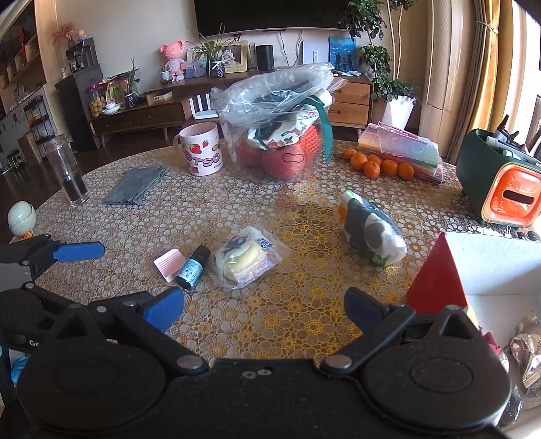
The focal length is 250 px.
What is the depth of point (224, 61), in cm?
159.3
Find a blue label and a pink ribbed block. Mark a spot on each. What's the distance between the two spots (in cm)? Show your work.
Blue label: pixel (192, 266), depth ≈ 30.8 cm
Pink ribbed block: pixel (168, 263), depth ≈ 33.5 cm
Difference in the image plane ≈ 4.3 cm
Depth difference = 33.5 − 30.8 = 2.7 cm
Total distance = √(difference in the image plane² + depth difference²) = √(4.3² + 2.7²) = 5.1 cm
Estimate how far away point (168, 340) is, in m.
0.064
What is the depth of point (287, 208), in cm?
41.4
